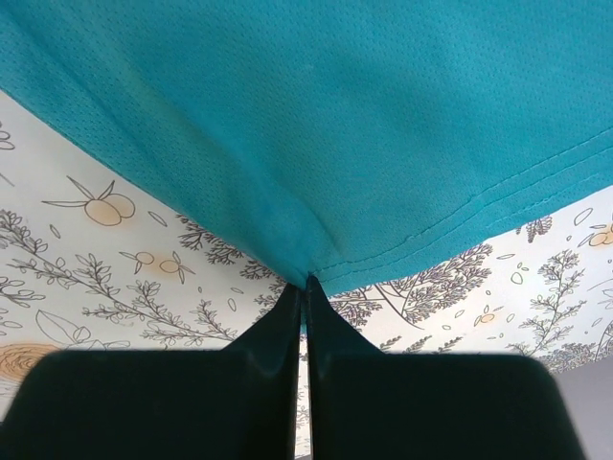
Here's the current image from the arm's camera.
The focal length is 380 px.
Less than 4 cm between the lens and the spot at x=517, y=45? no
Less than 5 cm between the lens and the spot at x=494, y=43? no
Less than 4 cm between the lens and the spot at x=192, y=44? no
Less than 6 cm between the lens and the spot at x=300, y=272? no
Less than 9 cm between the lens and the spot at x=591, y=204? no
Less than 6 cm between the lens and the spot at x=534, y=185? no
